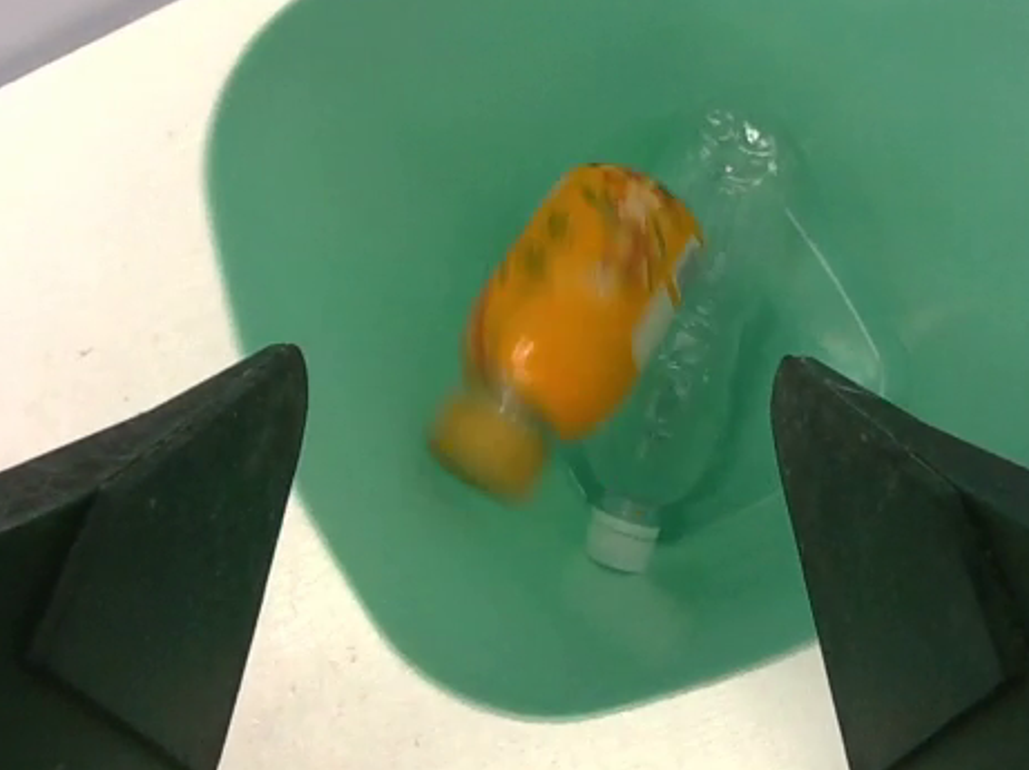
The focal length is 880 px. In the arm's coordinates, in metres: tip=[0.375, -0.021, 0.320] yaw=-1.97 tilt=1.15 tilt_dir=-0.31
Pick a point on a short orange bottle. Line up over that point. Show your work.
Short orange bottle: at (572, 295)
Spot straight below the gripper: (671, 462)
Error right in the picture ≈ -0.022 m
Error up in the picture ≈ 0.049 m
Picture right, in the arm's axes = (cos(yaw), sin(yaw)) = (cos(-1.97), sin(-1.97)) = (-0.389, -0.921)
Picture up, in the arm's axes = (-sin(yaw), cos(yaw)) = (0.921, -0.389)
Move = error right × picture right + error up × picture up = -0.022 × (-0.389, -0.921) + 0.049 × (0.921, -0.389) = (0.054, 0.001) m
Target = tip + move = (0.375, -0.021) + (0.054, 0.001) = (0.429, -0.020) m
Distance to move = √(0.054² + 0.001²) = 0.054 m
Lined up to begin with (within 0.02 m)? 0.054 ≥ 0.02, so no
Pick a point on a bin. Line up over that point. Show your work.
Bin: at (918, 39)
Spot straight below the gripper: (671, 462)
Error right in the picture ≈ 0.092 m
Error up in the picture ≈ 0.109 m
Picture right, in the arm's axes = (cos(yaw), sin(yaw)) = (cos(-1.97), sin(-1.97)) = (-0.389, -0.921)
Picture up, in the arm's axes = (-sin(yaw), cos(yaw)) = (0.921, -0.389)
Move = error right × picture right + error up × picture up = 0.092 × (-0.389, -0.921) + 0.109 × (0.921, -0.389) = (0.065, -0.127) m
Target = tip + move = (0.375, -0.021) + (0.065, -0.127) = (0.440, -0.148) m
Distance to move = √(0.065² + (-0.127)²) = 0.143 m
Lined up to begin with (within 0.02 m)? 0.143 ≥ 0.02, so no
